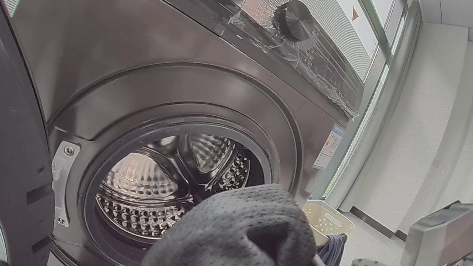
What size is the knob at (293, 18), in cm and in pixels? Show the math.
Actual span ~ 5.9 cm
Edge pixels: (286, 2), (303, 41)
Span in pixels = sqrt((303 - 286)**2 + (41 - 2)**2) = 43 px
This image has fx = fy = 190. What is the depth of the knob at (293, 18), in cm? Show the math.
Distance from the camera = focal length * actual span / span in pixels = 190 * 5.9 / 43 = 26.1 cm
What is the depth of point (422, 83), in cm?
202.0
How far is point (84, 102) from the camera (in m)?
0.158
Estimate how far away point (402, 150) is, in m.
1.967
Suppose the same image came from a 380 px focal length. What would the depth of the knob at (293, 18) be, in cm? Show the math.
Distance from the camera = focal length * actual span / span in pixels = 380 * 5.9 / 43 = 52.1 cm
